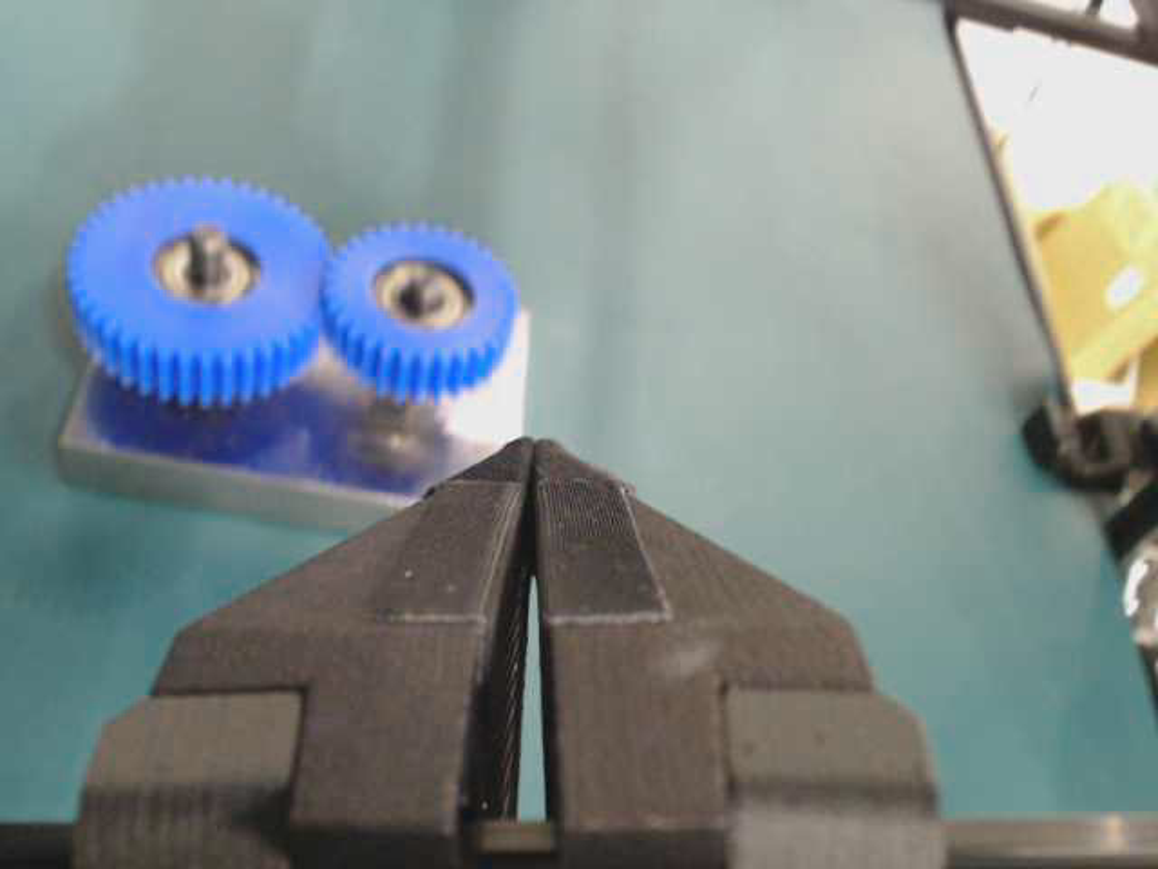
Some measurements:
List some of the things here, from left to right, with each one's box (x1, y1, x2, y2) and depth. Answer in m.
silver metal block: [58, 311, 530, 530], 0.399 m
blue plastic gear: [67, 179, 329, 407], 0.352 m
blue plastic gear: [322, 226, 519, 402], 0.362 m

